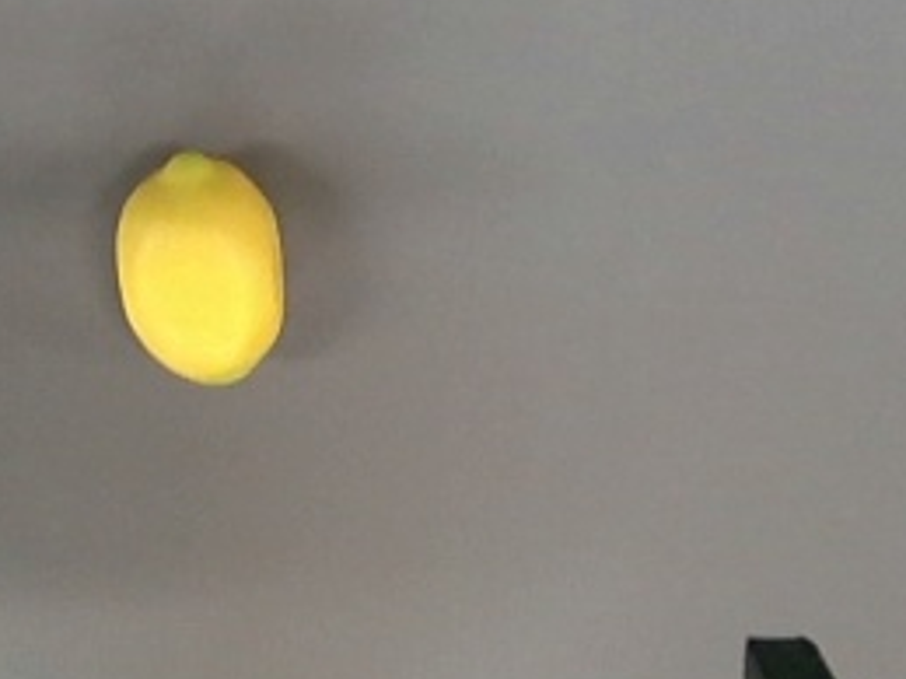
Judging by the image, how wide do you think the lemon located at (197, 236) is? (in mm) The lemon located at (197, 236): about 60 mm.
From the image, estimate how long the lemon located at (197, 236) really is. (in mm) Best guess, 85 mm.
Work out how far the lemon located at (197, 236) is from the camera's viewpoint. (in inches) Approximately 19.2 in.
